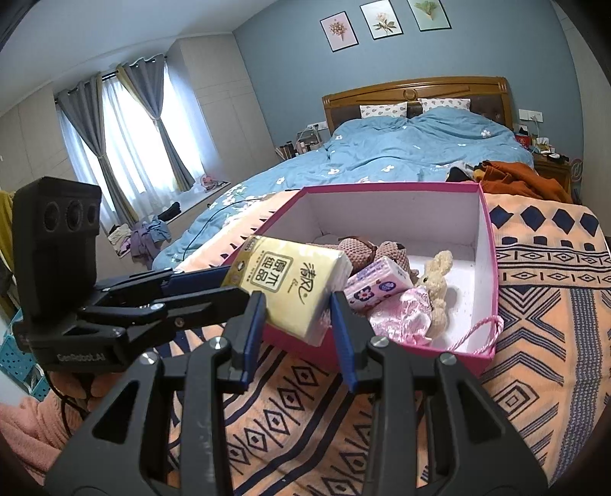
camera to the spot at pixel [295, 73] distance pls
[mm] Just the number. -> 2092
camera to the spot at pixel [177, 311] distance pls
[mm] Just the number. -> 103
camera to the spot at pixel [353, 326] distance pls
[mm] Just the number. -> 87
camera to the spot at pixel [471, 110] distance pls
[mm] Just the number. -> 1206
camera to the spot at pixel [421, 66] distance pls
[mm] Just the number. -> 1343
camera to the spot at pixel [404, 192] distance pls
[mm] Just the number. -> 306
